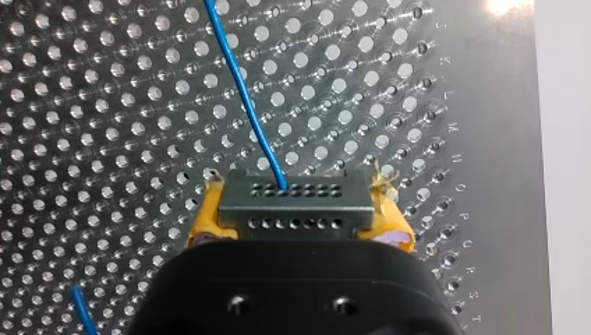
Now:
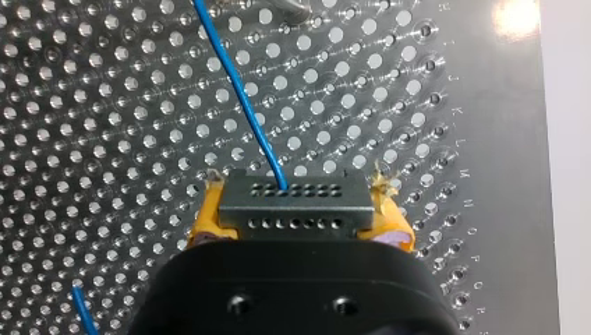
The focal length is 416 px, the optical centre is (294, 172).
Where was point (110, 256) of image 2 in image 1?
[101, 245]
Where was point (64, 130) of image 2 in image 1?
[51, 118]
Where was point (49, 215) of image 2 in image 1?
[38, 205]
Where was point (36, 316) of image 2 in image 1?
[28, 307]
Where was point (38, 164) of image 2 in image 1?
[25, 152]
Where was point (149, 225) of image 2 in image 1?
[140, 214]
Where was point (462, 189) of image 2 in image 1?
[454, 175]
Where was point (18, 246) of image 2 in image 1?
[7, 236]
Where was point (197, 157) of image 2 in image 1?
[186, 144]
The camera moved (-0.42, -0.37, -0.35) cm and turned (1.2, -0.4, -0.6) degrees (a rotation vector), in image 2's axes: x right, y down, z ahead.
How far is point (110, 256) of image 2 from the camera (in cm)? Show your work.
Same point in image 1: (101, 245)
Lens distortion: small
Without the rotation = (101, 245) rotated by (-1.2, 0.4, 0.6) degrees = (103, 252)
Disparity in x = 103 - 110 = -7 px, too small to triangulate
Depth ≈ 32.9 cm
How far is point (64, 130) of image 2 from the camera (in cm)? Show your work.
Same point in image 1: (51, 118)
Lens distortion: small
Without the rotation = (51, 118) rotated by (-1.2, 0.4, 0.6) degrees = (56, 125)
Disparity in x = 56 - 64 = -8 px, too small to triangulate
Depth ≈ 30.4 cm
